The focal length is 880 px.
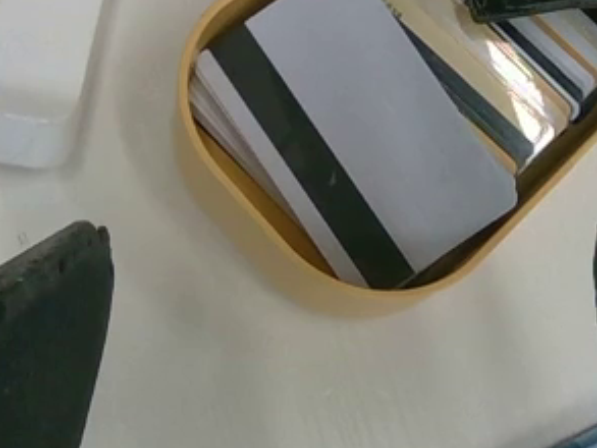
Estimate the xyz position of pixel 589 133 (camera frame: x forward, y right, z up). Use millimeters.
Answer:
(277, 94, 29)

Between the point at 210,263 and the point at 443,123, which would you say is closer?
the point at 443,123

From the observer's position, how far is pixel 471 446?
26.5 centimetres

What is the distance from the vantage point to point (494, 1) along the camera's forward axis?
0.243 metres

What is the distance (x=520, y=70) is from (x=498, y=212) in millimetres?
54

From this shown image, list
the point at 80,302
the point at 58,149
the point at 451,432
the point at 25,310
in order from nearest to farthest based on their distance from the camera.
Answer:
the point at 25,310
the point at 80,302
the point at 58,149
the point at 451,432

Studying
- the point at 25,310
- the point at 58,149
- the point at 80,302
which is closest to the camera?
the point at 25,310

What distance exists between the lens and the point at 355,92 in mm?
246

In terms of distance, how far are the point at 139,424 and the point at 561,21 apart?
0.179m

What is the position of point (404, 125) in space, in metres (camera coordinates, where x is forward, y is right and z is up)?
(0.246, 0.030, 0.028)

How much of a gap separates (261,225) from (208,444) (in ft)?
0.205

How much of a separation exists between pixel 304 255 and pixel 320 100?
0.143ft

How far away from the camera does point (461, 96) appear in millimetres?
259

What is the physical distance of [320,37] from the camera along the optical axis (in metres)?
0.246

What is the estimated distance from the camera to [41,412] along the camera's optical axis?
0.121 metres

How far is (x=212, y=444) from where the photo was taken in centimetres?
25.2

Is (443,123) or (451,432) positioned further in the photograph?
(451,432)

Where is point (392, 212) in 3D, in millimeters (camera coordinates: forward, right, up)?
(246, 26, 3)

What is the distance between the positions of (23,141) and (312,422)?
0.112 m

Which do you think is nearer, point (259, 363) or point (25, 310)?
point (25, 310)

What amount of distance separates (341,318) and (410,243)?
0.037m

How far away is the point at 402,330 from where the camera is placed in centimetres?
27.1

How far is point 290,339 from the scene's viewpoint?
26.4 centimetres
